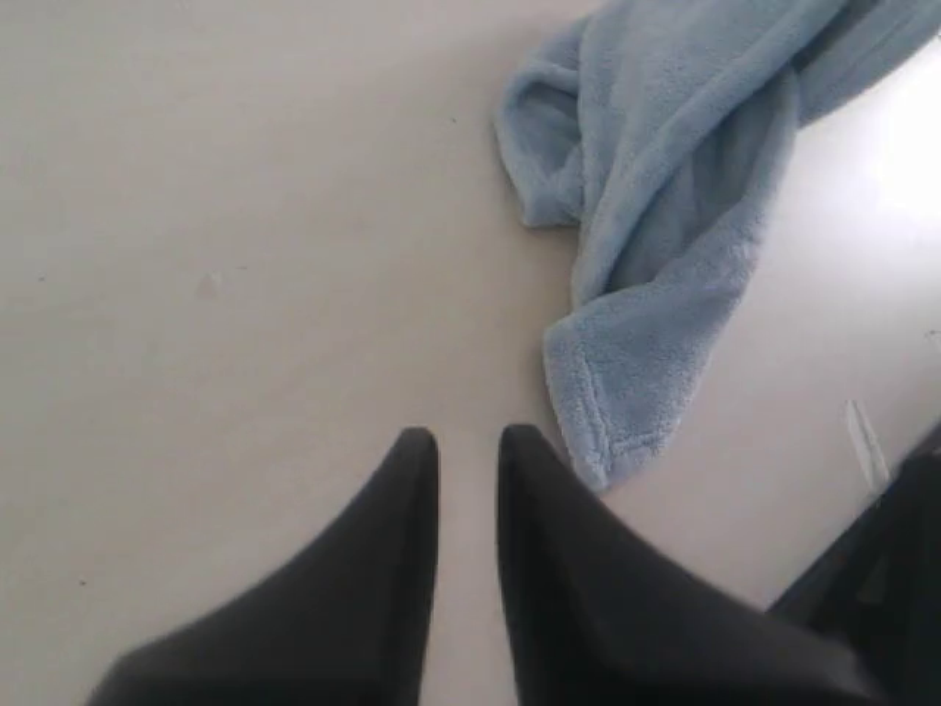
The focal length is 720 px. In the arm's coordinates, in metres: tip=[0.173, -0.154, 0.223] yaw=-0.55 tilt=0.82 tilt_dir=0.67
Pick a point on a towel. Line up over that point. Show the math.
Towel: at (649, 125)
Going straight down, the gripper lands at: (289, 583)
Offset right in the picture ≈ 0.169 m
Offset up in the picture ≈ 0.246 m
Picture right, in the arm's axes = (cos(yaw), sin(yaw)) = (cos(-0.55), sin(-0.55)) = (0.853, -0.523)
Picture up, in the arm's axes = (-sin(yaw), cos(yaw)) = (0.523, 0.853)
Move = offset right * picture right + offset up * picture up = 0.169 * (0.853, -0.523) + 0.246 * (0.523, 0.853) = (0.273, 0.121) m
Goal = tip + move = (0.173, -0.154) + (0.273, 0.121) = (0.446, -0.033) m
Distance to move = sqrt(0.273^2 + 0.121^2) = 0.299 m
Already lined up (within 0.02 m)? 0.299 >= 0.02, so no
